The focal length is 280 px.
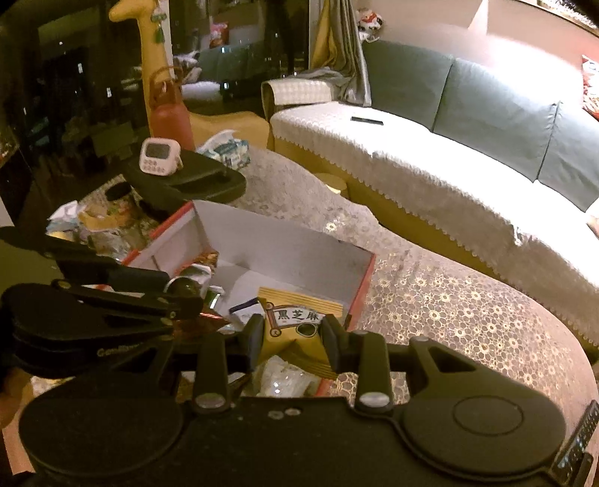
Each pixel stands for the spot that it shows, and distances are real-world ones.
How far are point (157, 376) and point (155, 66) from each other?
4.022 ft

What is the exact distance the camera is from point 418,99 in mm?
1266

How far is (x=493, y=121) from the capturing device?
3.294 ft

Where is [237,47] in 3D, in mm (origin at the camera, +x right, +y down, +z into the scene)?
(-589, -2160, 2272)

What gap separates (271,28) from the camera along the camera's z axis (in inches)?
63.31

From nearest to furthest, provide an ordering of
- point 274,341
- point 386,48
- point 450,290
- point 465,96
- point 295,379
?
point 274,341 → point 295,379 → point 450,290 → point 465,96 → point 386,48

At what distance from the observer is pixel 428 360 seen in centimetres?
7.2

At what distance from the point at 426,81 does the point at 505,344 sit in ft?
4.752

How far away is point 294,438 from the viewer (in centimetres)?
4.6

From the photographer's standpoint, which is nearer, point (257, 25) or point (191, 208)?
point (191, 208)

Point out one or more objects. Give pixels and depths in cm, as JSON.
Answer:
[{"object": "yellow packet", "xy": [295, 330], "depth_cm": 13.4}]

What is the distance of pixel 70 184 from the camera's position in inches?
74.72

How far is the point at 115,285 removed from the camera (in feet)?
0.601

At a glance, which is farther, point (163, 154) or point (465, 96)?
point (465, 96)

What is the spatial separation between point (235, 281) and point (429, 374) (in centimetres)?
38.0

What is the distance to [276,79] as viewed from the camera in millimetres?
1346

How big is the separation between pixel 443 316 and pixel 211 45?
147.87 inches

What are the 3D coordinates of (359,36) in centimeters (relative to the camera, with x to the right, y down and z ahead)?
(37.9, -127.3, 122.1)
